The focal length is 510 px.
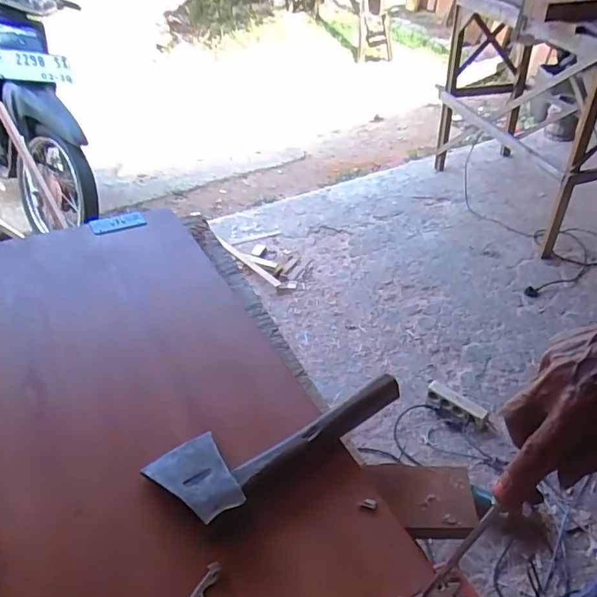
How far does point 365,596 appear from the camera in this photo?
461 millimetres

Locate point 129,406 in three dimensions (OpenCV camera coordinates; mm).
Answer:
(-205, 135, 644)

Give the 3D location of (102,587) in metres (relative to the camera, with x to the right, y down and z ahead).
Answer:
(-0.178, 0.266, 0.466)

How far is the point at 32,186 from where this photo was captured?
2244mm

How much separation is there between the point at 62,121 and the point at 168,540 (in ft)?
6.741

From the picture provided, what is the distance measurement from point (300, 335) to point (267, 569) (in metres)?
1.314

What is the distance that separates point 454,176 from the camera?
2.592 m

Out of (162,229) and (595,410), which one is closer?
(595,410)

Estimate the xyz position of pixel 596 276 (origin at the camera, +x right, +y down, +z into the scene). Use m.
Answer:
(1.160, -0.086, 1.885)

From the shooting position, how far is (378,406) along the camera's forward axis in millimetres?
596

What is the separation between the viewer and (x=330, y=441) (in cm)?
56.2

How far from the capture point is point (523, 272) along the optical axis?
1.983m

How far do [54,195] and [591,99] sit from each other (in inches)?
80.88

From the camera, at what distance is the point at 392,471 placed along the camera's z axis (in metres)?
0.555

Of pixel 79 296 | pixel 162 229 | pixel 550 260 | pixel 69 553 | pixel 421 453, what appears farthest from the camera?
pixel 550 260

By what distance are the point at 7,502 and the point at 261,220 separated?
188.1 centimetres

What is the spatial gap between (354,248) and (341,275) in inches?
7.45

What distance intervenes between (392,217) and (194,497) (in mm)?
1989

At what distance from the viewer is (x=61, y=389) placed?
2.208 feet

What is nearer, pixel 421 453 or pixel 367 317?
pixel 421 453

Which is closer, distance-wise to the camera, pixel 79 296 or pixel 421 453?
pixel 79 296

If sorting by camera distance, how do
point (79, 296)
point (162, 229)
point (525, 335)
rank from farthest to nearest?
1. point (525, 335)
2. point (162, 229)
3. point (79, 296)

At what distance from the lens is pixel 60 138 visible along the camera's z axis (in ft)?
7.094
